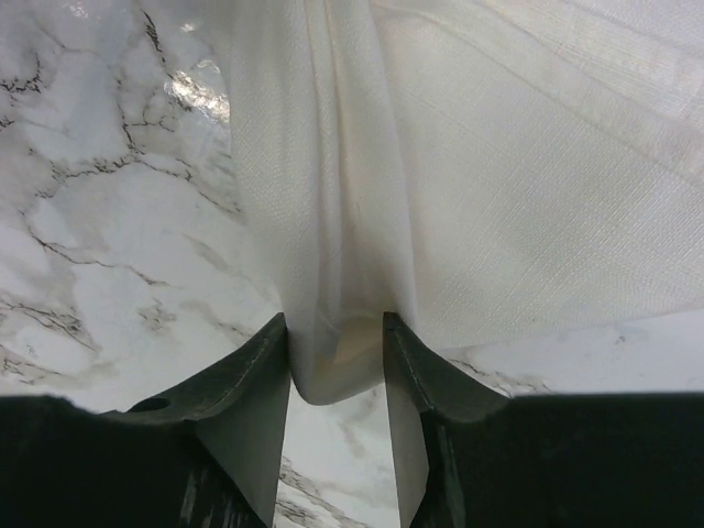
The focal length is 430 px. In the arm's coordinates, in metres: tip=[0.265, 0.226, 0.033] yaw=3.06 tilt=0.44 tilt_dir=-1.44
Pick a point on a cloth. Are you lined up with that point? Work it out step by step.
Cloth: at (477, 169)
Spot straight below the gripper: (339, 315)
Gap right in the picture ~ 0.045 m
Gap up in the picture ~ 0.050 m
Picture right, in the arm's axes = (cos(yaw), sin(yaw)) = (cos(3.06), sin(3.06)) = (-0.997, 0.082)
Picture up, in the arm's axes = (-sin(yaw), cos(yaw)) = (-0.082, -0.997)
Move = gap right * picture right + gap up * picture up = 0.045 * (-0.997, 0.082) + 0.050 * (-0.082, -0.997) = (-0.049, -0.046) m
Target = tip + move = (0.265, 0.226) + (-0.049, -0.046) = (0.216, 0.180) m
Distance to move = sqrt((-0.049)**2 + (-0.046)**2) = 0.067 m
Lined up (within 0.02 m)? 0.067 >= 0.02, so no
